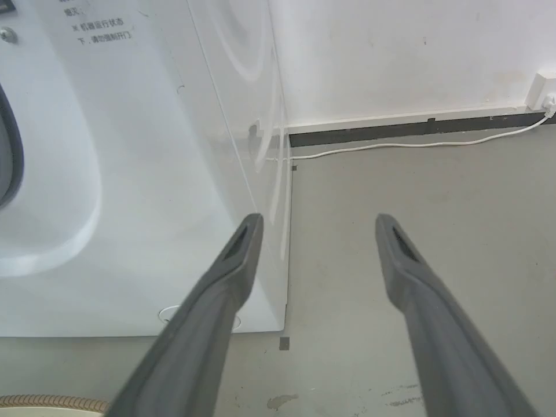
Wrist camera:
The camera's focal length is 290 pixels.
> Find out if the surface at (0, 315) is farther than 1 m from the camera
nope
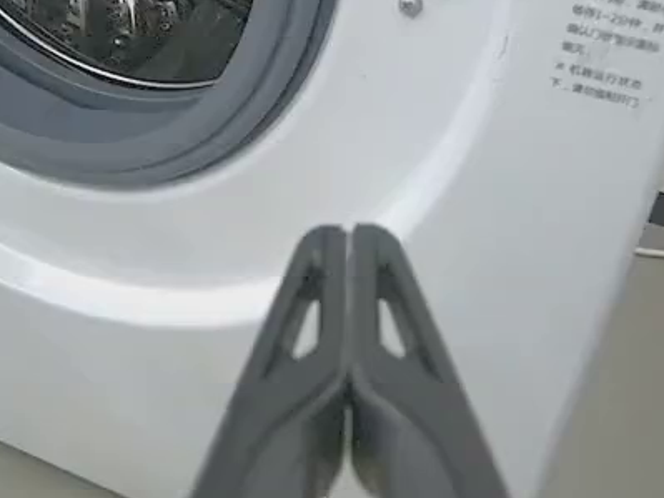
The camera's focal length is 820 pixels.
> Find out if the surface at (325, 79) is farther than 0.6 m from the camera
nope
